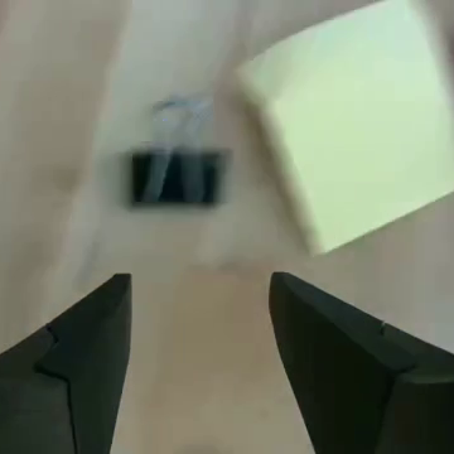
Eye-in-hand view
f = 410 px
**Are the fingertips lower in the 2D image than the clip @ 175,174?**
Yes.

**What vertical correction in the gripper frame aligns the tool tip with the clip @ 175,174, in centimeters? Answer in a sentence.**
The TCP, moving up or down in the end effector's frame to center on the clip @ 175,174, needs to go 2.2 cm up.

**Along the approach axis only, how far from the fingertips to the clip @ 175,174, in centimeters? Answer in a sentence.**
The forward offset of the clip @ 175,174 from the gripper's fingertips along the tool axis is 4.8 cm.

